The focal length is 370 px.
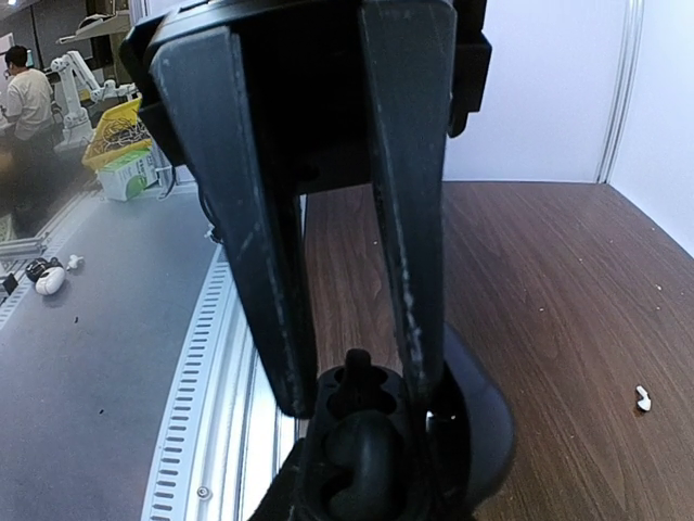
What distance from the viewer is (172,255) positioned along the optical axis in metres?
0.504

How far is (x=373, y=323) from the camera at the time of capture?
398 mm

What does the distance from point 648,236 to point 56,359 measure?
0.962 meters

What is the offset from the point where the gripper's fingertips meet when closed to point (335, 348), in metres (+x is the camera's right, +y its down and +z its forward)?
(-0.019, 0.038, 0.278)

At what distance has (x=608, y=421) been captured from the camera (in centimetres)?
27.5

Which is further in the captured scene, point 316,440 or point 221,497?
point 221,497

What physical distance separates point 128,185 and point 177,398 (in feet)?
1.765

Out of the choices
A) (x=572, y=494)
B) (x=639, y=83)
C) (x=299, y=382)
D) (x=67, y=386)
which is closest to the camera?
(x=299, y=382)

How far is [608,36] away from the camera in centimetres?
57.5

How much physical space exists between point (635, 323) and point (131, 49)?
539 mm

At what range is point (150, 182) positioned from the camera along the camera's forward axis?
2.316ft

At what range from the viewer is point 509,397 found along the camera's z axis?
0.313 metres

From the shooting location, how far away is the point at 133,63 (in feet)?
0.254

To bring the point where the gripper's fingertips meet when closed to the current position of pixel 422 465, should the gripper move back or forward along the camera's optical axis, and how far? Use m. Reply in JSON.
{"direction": "back", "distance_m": 0.031}

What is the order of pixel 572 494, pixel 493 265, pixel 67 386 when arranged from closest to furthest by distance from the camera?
pixel 572 494 → pixel 67 386 → pixel 493 265

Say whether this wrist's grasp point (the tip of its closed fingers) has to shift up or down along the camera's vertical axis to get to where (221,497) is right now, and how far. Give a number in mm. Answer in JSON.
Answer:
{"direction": "down", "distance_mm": 135}

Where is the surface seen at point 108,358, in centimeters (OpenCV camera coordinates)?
(-27.7, 11.4, 34.5)

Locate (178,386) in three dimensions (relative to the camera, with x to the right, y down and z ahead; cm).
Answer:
(-17.3, 12.8, 32.3)

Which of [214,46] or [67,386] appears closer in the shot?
[214,46]

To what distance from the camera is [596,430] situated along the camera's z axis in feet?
0.884

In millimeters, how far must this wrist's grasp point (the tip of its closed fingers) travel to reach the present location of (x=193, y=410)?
273

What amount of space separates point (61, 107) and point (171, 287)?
40.82 inches

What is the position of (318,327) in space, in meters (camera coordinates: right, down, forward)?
(-0.037, 0.075, 0.394)

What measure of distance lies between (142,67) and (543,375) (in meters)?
0.395

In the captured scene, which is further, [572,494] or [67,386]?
[67,386]

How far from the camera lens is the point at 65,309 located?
0.403m

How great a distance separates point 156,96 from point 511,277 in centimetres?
46.4
